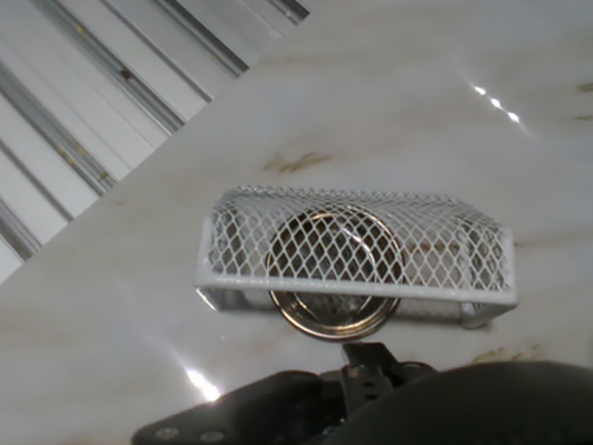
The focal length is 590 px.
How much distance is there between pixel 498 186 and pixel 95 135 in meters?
0.197

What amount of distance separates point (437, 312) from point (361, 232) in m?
0.049

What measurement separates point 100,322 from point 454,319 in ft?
0.518

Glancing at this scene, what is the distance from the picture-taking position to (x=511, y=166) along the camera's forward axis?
28.5cm

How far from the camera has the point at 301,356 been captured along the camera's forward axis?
0.257 metres

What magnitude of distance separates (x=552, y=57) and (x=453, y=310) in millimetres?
140

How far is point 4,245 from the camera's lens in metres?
0.271

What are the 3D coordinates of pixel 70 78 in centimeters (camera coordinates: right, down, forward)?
(-11.7, -7.4, 29.8)

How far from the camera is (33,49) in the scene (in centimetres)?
30.3

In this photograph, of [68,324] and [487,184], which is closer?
[68,324]

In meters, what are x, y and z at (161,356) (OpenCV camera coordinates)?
(-0.059, 0.059, 0.256)

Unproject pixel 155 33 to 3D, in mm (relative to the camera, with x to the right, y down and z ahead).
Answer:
(-75, -100, 307)

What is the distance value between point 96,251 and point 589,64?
258mm

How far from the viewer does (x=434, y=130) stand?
0.952 ft

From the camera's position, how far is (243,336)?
259 millimetres

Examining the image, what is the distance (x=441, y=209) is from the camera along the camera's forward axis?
266 mm

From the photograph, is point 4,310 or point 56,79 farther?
point 56,79

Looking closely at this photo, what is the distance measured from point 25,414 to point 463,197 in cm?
21.9

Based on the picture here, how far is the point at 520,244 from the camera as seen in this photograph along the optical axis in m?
0.274

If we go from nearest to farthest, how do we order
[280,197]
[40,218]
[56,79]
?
[280,197], [40,218], [56,79]

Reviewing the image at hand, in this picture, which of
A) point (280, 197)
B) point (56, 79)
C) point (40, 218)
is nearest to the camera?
point (280, 197)

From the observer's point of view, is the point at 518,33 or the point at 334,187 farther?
the point at 518,33

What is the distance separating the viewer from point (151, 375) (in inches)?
9.96
